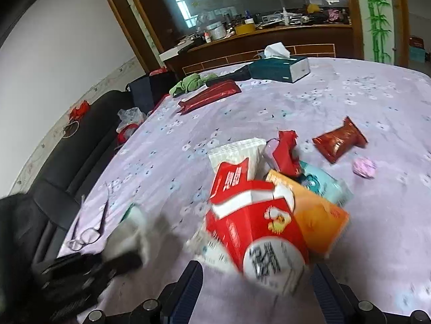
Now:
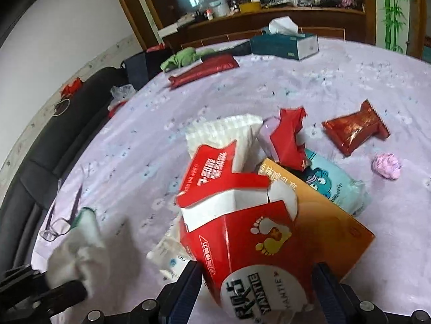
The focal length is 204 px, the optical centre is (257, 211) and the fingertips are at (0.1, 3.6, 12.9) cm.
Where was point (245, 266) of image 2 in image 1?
[261, 239]
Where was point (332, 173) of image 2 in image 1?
[320, 177]
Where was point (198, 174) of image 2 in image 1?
[222, 183]
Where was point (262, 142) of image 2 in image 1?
[267, 158]
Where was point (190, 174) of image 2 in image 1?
[216, 183]
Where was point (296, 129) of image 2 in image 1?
[290, 147]
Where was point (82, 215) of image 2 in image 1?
[131, 209]
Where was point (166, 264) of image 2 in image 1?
[200, 250]
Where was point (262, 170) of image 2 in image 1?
[268, 178]
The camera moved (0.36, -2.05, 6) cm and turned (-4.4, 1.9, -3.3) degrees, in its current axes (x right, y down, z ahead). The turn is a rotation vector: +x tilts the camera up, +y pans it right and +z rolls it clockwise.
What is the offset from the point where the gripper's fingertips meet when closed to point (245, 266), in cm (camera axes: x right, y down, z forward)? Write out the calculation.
In image 1: (261, 239)
Lens distortion: small
Corrected for the turn = (261, 239) rotated by (4.4, -1.9, 3.3) degrees = (253, 223)
Disparity in y = 223 − 266 = -43 px
Pixels from centre = 223 − 211 = 12 px
Depth = (focal length × move down − pixels from centre × move ahead) ÷ disparity = (204 × (-2.05) − 12 × 6) ÷ (-43) = (-418.2 − 72) ÷ (-43) = -490.2 ÷ (-43) = 11.4 cm
Right of the camera = (x − centre x) × depth ÷ focal length = (245 − 257) × 11.4 ÷ 204 = -0.7 cm
Down from the camera = (y − centre y) × depth ÷ focal length = (266 − 211) × 11.4 ÷ 204 = 3.1 cm
From the fingertips = (right, down, depth) − fingertips = (-0.7, 3.1, 11.4) − (0.1, 3.6, 12.9) = (-0.8, -0.5, -1.5) cm
If I closed now, would that point be between the fingertips? yes
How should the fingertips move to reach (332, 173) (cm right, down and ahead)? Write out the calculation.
In image 1: (320, 177)
Lens distortion: too large to triangulate
Estimated depth ≈ 16.2 cm
Right of the camera ≈ 6.4 cm
Down from the camera ≈ -3.2 cm
From the fingertips = (right, down, depth) − fingertips = (6.4, -3.2, 16.2) − (0.1, 3.6, 12.9) = (6.3, -6.8, 3.3) cm
If I closed now, would that point be between the fingertips? no
